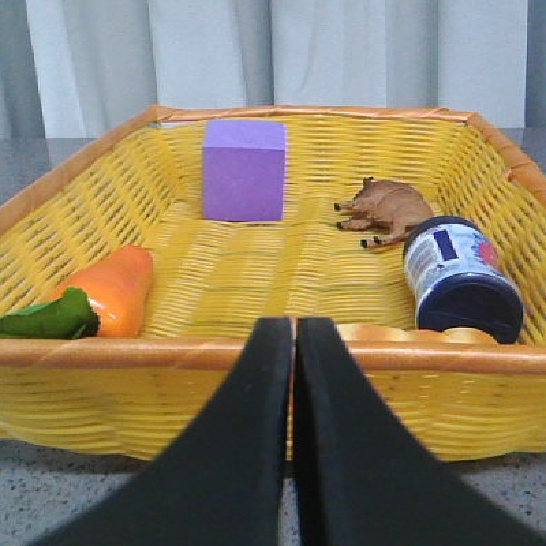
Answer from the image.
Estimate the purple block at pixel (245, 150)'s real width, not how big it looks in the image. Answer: approx. 0.058 m
